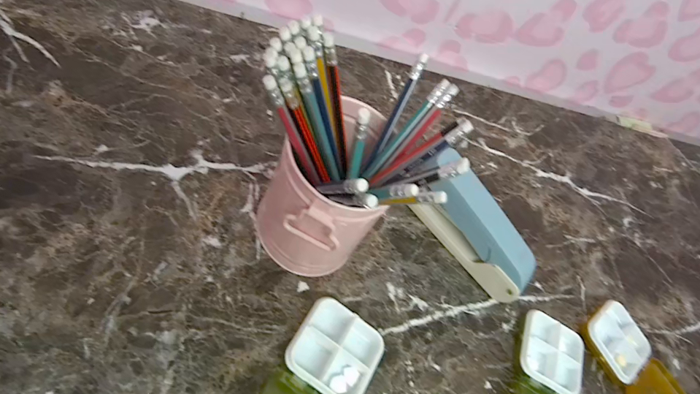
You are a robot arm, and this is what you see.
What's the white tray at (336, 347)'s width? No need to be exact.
7 cm.
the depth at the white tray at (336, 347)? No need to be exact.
39 cm.
